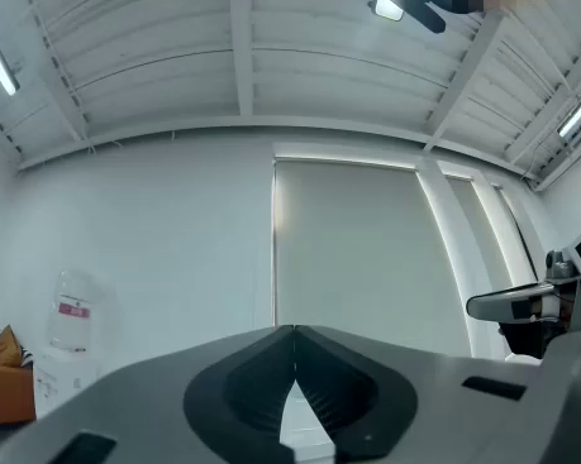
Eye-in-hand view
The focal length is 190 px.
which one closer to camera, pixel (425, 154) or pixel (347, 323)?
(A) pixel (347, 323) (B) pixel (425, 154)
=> A
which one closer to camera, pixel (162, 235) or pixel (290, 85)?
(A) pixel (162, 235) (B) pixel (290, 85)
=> A
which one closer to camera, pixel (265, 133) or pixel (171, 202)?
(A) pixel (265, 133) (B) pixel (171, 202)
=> B
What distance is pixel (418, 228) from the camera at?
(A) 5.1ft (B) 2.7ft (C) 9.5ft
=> A
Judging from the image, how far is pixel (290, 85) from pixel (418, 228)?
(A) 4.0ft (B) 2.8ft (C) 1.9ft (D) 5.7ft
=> D
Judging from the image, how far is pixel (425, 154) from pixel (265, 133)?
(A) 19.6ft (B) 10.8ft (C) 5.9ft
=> C
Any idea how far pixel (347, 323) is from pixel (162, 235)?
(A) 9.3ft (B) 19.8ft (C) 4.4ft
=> C
